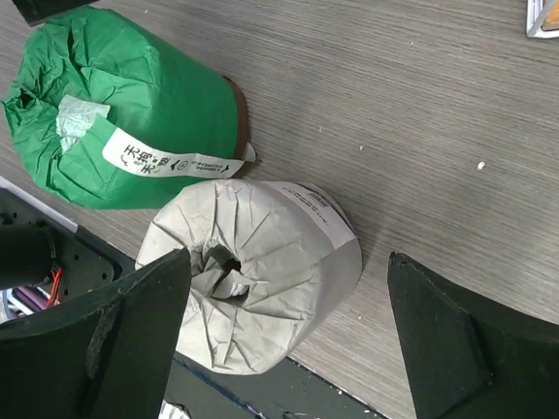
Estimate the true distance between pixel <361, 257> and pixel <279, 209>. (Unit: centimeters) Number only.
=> 11.1
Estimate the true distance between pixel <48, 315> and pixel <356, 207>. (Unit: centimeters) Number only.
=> 22.1
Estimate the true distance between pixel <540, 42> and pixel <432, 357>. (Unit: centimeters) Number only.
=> 22.5
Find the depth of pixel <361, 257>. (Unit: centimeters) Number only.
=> 26.7
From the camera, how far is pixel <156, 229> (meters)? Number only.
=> 0.206
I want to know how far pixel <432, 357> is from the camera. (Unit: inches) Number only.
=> 3.9
